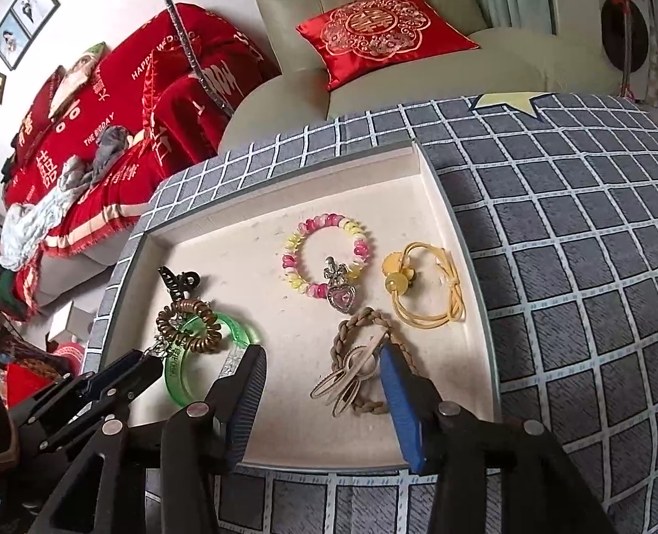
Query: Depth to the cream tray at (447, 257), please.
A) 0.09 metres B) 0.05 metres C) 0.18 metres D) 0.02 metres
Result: C
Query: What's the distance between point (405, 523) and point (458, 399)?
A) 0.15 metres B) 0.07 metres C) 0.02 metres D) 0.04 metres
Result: B
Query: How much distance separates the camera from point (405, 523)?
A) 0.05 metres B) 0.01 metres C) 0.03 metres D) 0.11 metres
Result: D
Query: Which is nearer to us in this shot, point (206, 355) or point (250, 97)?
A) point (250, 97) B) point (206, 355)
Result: B
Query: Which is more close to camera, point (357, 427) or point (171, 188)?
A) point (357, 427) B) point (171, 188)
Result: A
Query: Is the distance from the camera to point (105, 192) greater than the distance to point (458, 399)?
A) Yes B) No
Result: A
